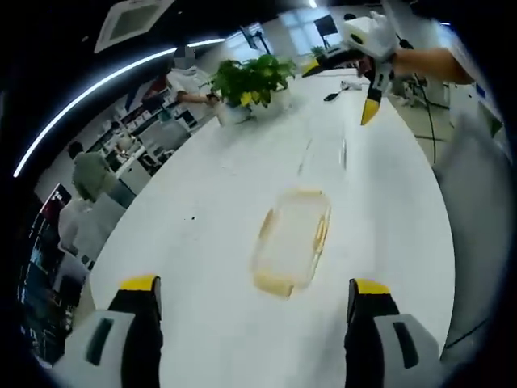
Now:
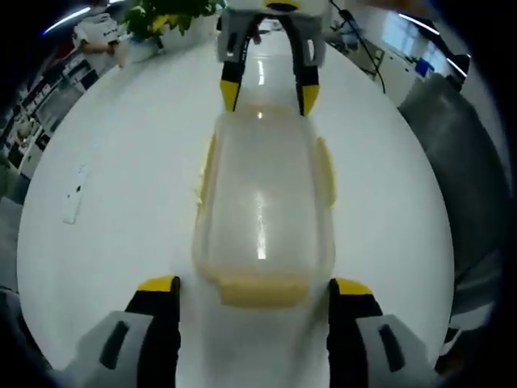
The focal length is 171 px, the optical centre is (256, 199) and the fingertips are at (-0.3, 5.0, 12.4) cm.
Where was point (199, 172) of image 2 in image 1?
[262, 225]
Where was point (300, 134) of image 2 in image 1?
[318, 212]
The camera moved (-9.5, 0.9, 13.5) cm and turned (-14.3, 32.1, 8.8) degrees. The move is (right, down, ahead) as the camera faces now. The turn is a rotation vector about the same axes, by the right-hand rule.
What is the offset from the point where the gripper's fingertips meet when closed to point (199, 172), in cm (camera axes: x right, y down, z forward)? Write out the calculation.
In image 1: (262, 225)
Lens distortion: too large to triangulate
Depth ≈ 15.8 cm
Right of the camera ≈ -5.5 cm
Down from the camera ≈ -2.7 cm
From the fingertips = (right, down, depth) − fingertips = (-5.5, -2.7, 15.8) − (-0.3, 5.0, 12.4) = (-5.2, -7.7, 3.4) cm
Would closing now pinch that exact spot? no
